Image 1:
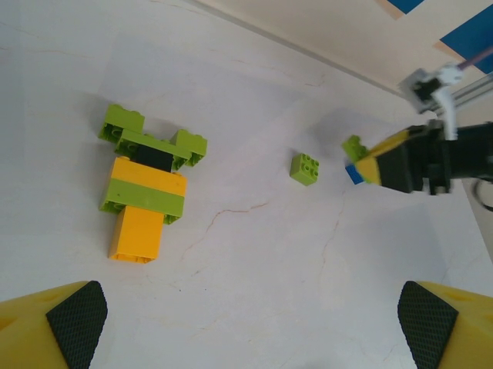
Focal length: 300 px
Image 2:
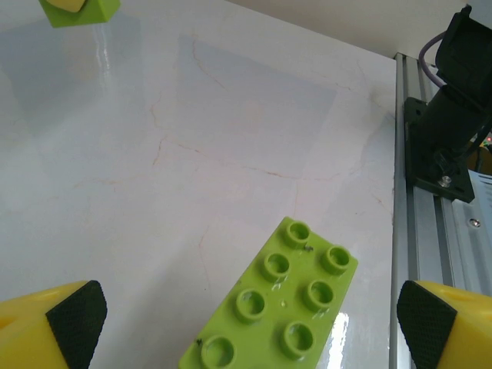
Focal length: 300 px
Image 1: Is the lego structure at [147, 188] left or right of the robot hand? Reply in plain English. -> For the lego structure at [147, 188], it's left.
